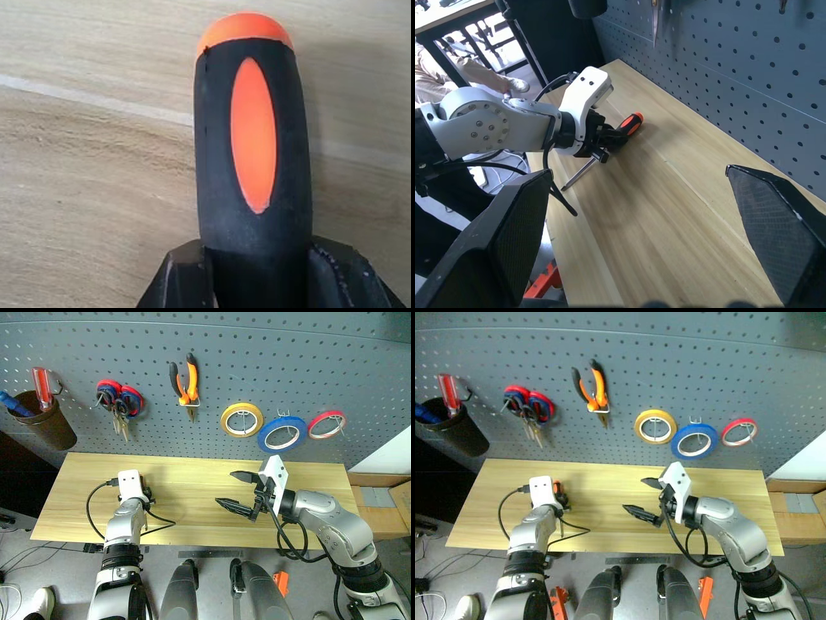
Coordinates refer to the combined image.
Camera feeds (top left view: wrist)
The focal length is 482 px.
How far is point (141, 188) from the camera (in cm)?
12.4
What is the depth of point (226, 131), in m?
0.094
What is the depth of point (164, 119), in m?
0.130
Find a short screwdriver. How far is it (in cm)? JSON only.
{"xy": [250, 125], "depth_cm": 9.2}
